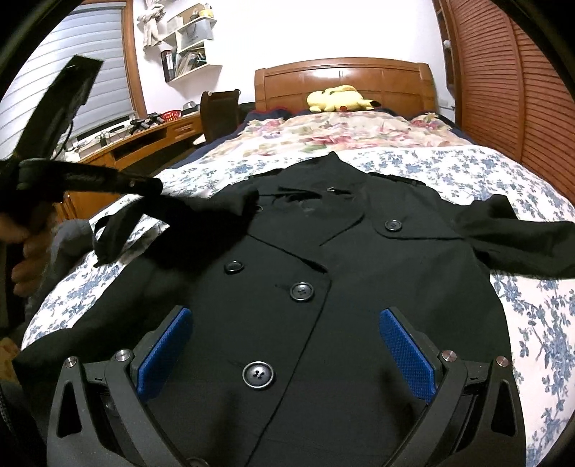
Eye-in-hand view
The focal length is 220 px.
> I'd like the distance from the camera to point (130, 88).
1.235m
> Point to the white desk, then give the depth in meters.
White desk not visible
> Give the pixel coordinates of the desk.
(143, 140)
